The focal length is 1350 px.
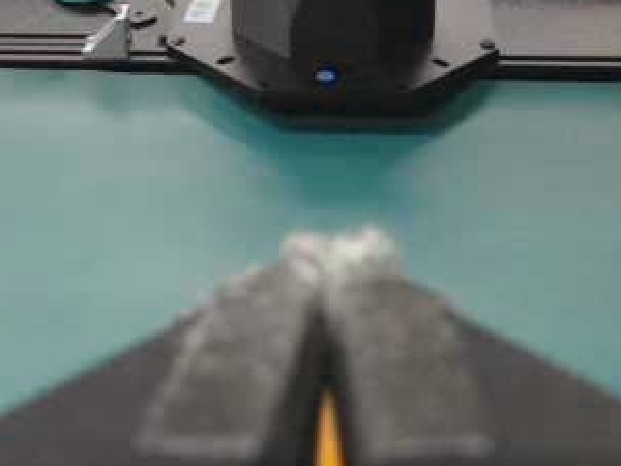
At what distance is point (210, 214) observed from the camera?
0.694m

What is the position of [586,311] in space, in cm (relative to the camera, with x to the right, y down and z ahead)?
(12.6, 3.6, 61.3)

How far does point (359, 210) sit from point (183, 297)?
4.45 inches

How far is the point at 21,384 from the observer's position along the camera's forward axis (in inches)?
22.79

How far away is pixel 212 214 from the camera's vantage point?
0.694 metres

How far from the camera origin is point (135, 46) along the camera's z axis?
83.9cm

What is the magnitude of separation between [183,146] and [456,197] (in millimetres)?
159

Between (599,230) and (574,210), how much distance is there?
0.074ft

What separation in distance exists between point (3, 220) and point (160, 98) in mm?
151

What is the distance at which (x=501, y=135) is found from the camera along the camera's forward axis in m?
0.759

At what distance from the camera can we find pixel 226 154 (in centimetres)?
74.6

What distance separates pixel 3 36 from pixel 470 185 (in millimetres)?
338

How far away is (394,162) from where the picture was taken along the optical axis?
28.85 inches

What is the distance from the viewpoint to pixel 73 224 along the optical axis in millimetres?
686

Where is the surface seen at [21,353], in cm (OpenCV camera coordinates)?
(-12.7, 5.3, 59.8)

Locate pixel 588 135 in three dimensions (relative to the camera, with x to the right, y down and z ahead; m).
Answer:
(0.157, -0.055, 0.758)

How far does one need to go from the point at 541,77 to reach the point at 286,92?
166 mm

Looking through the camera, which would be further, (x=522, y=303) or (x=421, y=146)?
(x=421, y=146)

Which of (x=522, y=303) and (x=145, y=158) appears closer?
(x=522, y=303)

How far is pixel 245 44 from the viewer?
2.648 feet

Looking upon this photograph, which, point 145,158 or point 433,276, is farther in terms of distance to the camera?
point 145,158
